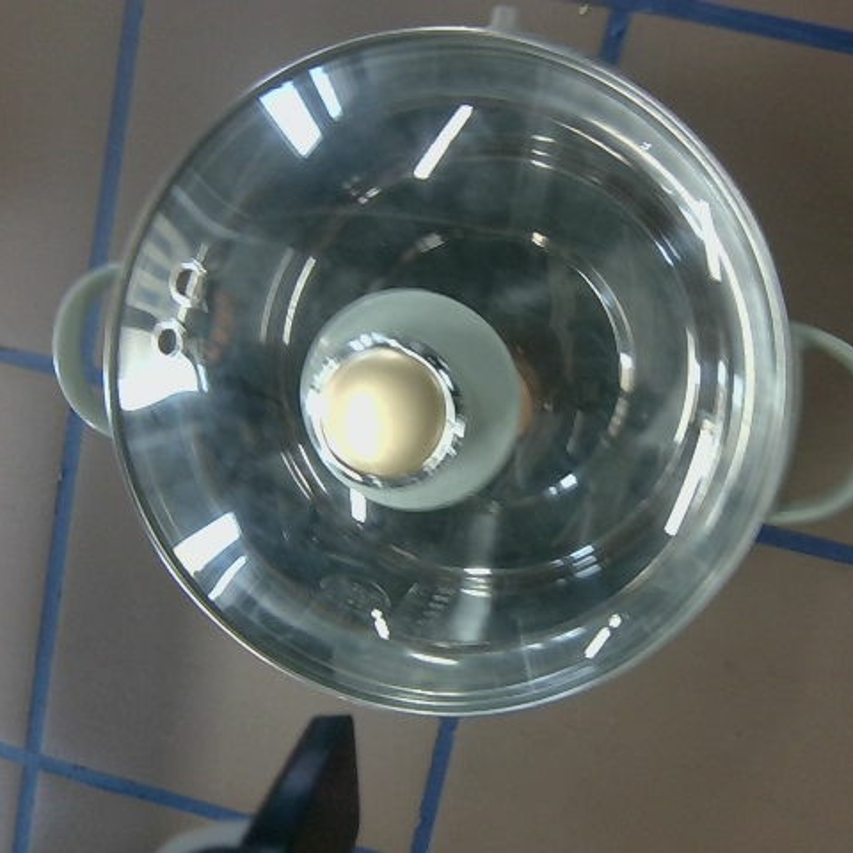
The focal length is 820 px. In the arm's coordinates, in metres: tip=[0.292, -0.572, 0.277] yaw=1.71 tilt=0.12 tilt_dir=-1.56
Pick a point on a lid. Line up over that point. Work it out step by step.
Lid: pixel (450, 365)
Where the gripper would land: (622, 518)
Offset right in the image ≈ -0.047 m
Offset up in the image ≈ 0.071 m
Image right, in the arm's axes = (cos(yaw), sin(yaw)) = (cos(1.71), sin(1.71)) = (-0.139, 0.990)
Image up, in the arm's axes = (-sin(yaw), cos(yaw)) = (-0.990, -0.139)
Move = offset right × image right + offset up × image up = -0.047 × (-0.139, 0.990) + 0.071 × (-0.990, -0.139) = (-0.064, -0.056) m
Target = tip + move = (0.292, -0.572) + (-0.064, -0.056) = (0.228, -0.628) m
Distance to move = √((-0.064)² + (-0.056)²) = 0.085 m
Lined up already (within 0.02 m)? 0.085 ≥ 0.02, so no
